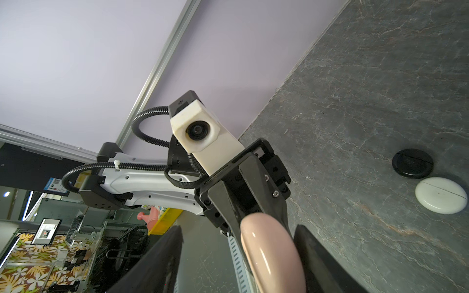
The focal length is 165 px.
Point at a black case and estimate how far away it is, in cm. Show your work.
Pixel: (412, 163)
Edge pixels: (409, 177), (417, 149)
Size in the image = √((417 − 409)² + (177 − 149)²) = 29 px
Physical size ≈ 4.9 cm
Depth = focal length × physical size ÷ size in the image = 165 × 4.9 ÷ 29 = 27.9 cm
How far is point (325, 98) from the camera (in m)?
0.473
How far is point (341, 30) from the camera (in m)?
0.516
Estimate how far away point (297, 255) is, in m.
0.082
